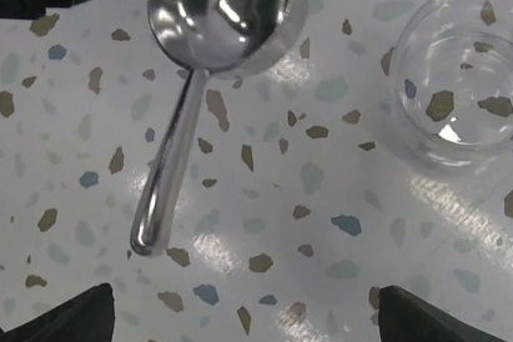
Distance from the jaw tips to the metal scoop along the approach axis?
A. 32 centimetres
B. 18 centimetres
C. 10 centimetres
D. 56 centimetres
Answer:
C
